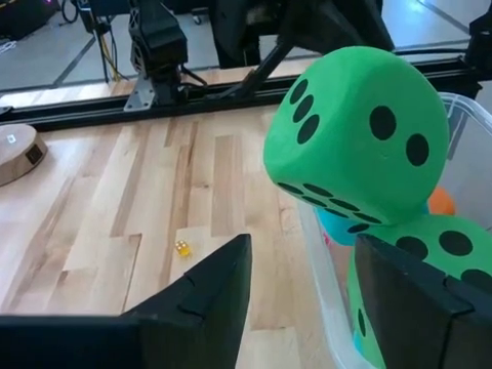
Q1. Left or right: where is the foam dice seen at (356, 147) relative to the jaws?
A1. Right.

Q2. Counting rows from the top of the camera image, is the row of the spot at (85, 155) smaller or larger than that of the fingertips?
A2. The row number is smaller for the spot at (85, 155).

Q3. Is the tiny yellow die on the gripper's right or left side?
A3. Left, no doubt.

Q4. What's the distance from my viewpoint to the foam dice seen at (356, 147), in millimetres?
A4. Estimated at 156 millimeters.

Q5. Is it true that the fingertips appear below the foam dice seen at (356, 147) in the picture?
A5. Yes.

